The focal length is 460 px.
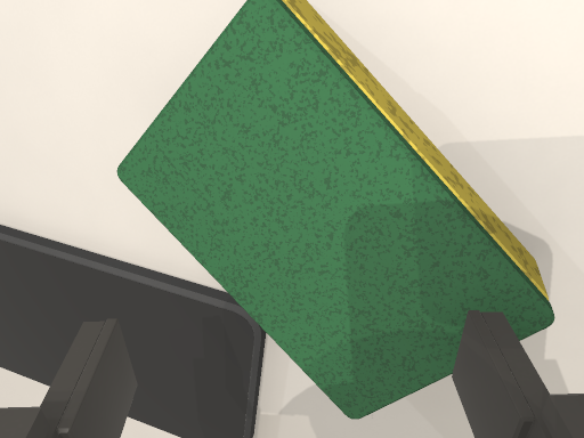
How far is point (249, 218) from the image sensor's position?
0.11m

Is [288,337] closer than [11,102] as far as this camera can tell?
Yes

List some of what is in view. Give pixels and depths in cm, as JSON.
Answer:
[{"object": "phone", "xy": [161, 327], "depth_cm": 16.7}, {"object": "sponge", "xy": [329, 210], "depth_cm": 10.6}]

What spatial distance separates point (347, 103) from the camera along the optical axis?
95 mm

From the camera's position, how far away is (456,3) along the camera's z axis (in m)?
0.11

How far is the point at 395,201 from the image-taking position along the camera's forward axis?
0.329 feet

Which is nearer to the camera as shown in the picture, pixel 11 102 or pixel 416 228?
pixel 416 228

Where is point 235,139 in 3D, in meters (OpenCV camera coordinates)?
(-0.013, -0.018, 0.107)

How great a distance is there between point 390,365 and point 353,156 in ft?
0.18

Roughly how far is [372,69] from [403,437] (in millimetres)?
125

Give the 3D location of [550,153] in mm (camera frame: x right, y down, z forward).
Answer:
(64, -16, 113)

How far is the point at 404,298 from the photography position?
0.11 metres

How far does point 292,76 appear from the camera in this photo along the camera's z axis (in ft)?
0.32

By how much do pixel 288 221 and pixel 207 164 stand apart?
2.4 centimetres

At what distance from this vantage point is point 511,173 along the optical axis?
11.7cm

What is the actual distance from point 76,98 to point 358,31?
0.309 feet

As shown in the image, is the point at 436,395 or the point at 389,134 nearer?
the point at 389,134

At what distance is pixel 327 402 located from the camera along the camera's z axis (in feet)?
0.55
